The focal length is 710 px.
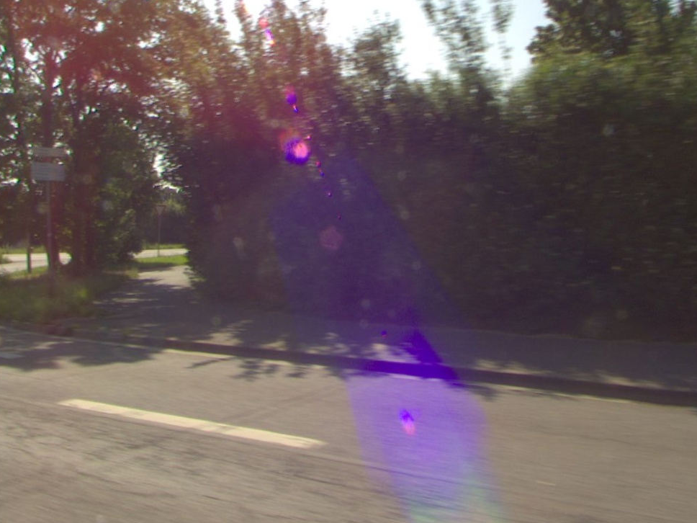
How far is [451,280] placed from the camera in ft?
35.8

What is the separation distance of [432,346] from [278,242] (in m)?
4.97

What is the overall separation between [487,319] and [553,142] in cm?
273

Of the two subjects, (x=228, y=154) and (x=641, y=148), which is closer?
(x=641, y=148)

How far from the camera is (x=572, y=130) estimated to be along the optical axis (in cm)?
998

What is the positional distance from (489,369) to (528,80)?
15.2ft

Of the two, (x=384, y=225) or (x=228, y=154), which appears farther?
(x=228, y=154)

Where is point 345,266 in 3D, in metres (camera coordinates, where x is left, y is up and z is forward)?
(0.05, -0.07, 11.98)

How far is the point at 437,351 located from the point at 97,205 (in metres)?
19.2

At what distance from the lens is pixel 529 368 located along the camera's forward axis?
819 centimetres

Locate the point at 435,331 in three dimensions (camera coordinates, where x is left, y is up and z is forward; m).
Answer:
(-1.30, -1.01, 10.63)

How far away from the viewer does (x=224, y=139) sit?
1341 centimetres

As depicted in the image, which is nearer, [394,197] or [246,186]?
[394,197]

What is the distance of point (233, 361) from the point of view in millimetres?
9580

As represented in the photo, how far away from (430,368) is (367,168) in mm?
4317

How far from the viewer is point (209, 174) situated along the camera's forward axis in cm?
1591

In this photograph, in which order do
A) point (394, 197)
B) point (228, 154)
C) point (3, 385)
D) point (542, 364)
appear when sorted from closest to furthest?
point (3, 385) → point (542, 364) → point (394, 197) → point (228, 154)

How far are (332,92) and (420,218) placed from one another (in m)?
2.51

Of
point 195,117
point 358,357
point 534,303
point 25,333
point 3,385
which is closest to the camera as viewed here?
point 3,385

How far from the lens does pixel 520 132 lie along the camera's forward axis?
1032 centimetres

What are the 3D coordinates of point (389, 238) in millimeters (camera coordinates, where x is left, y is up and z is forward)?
(-670, 372, 11489)

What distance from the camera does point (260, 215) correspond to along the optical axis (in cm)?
1410

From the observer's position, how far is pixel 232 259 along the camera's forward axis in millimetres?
14275
